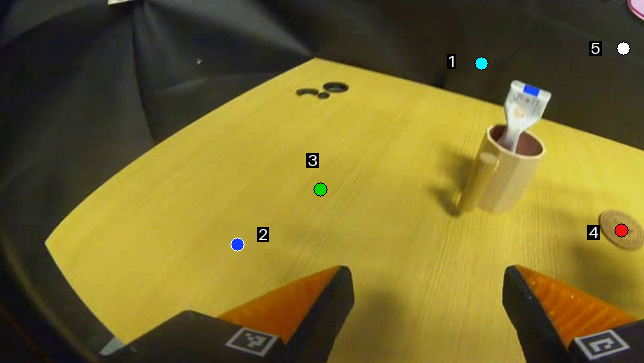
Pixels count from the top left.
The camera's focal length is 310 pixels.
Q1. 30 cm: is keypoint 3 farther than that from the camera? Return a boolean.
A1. true

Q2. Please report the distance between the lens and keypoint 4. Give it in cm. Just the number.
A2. 25.8

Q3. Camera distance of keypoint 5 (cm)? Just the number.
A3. 28.0

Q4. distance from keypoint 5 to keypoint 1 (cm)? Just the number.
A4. 29.8

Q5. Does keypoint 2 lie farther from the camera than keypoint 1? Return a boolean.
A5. false

